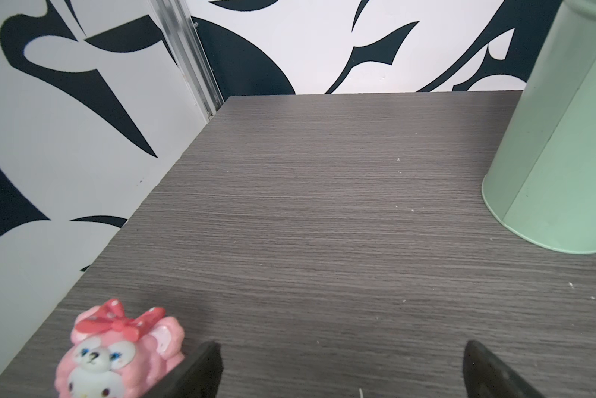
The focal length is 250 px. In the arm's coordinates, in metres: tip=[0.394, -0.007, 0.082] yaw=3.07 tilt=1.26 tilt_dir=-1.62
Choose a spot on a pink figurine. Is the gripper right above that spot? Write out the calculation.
Pink figurine: at (106, 372)
Where the gripper would land: (343, 397)
Gap right in the image ≈ -0.117 m
Gap up in the image ≈ 0.005 m
Image right, in the arm's axes = (cos(yaw), sin(yaw)) = (cos(3.07), sin(3.07)) = (-0.997, 0.072)
Image up, in the arm's axes = (-sin(yaw), cos(yaw)) = (-0.072, -0.997)
Move = gap right × image right + gap up × image up = -0.117 × (-0.997, 0.072) + 0.005 × (-0.072, -0.997) = (0.116, -0.013) m
Target = tip + move = (0.394, -0.007) + (0.116, -0.013) = (0.510, -0.020) m
Length of the move = √(0.116² + (-0.013)²) = 0.117 m
Lined up (within 0.02 m)? 0.117 ≥ 0.02, so no
